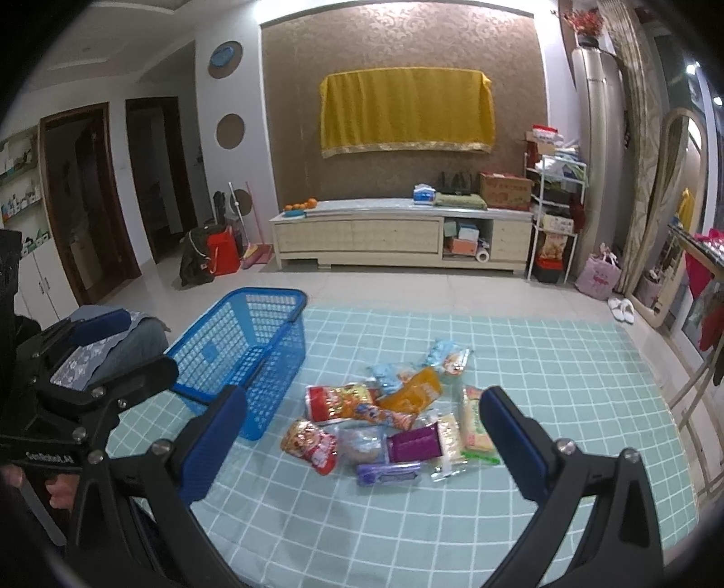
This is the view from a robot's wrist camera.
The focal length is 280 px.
- how far away is the red bag at (312, 446) from the camera in this shot
Give it in millimetres. Number only.
= 331
- quick check: the snacks at (389, 421) or the purple bar at (387, 473) closer to cam?
= purple bar
- Which of these is closer to the viewer: the blue basket at (254, 344) or the checked cloth at (543, 371)?
= checked cloth
- Depth check: is the spot at pixel (253, 237) in front of the spot at pixel (152, 344) from the camera's point of view? (Y/N)
= N
- Estimate how far from the lens the spot at pixel (268, 97) is. Give it in millimetres. Number only.
= 1490
- For my depth test, please say which of the spot at pixel (366, 482) and the spot at pixel (347, 289) is the farther object.
= spot at pixel (347, 289)
